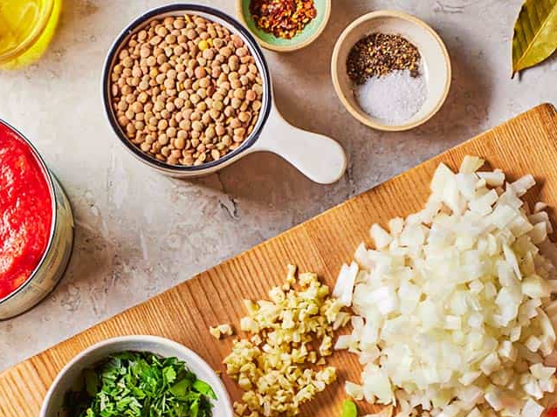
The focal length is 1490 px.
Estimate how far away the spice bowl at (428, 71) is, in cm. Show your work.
Edge pixels: (390, 10), (390, 132)
Physical size: about 6.3 cm
Size in pixels = 132 - 10 = 122 px
Distance from the camera = focal length * physical size / size in pixels = 1490 * 6.3 / 122 = 76.9 cm
